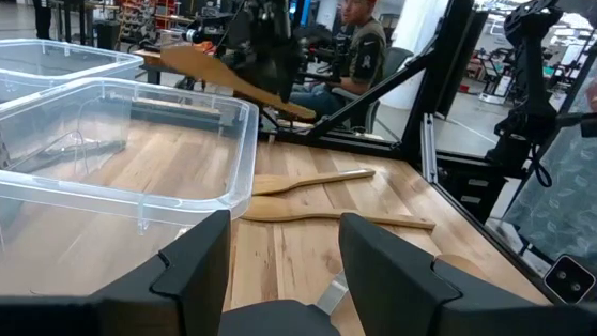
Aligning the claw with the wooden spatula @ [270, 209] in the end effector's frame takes 1 cm right and 17 cm down.
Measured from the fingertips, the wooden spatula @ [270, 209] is 40 cm away.
